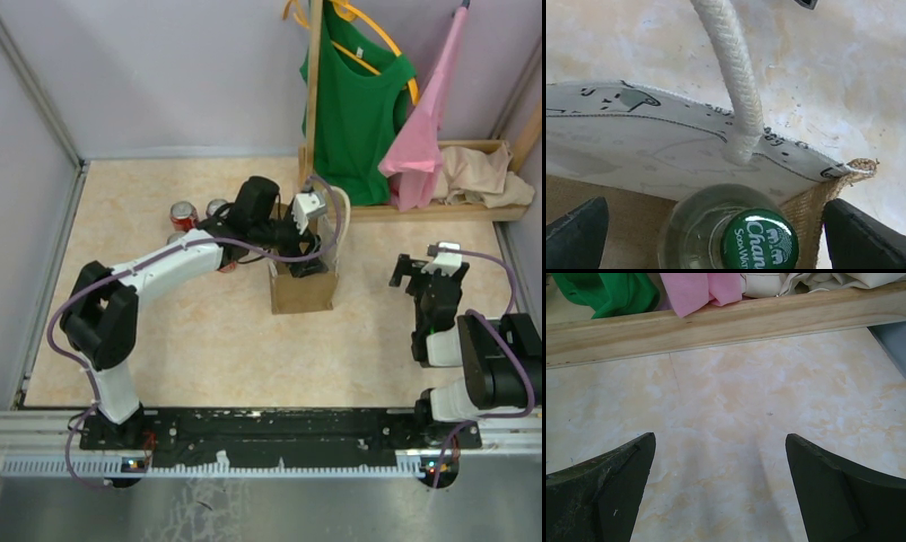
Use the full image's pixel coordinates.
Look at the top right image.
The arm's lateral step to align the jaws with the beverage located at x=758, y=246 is 1.4 centimetres right.
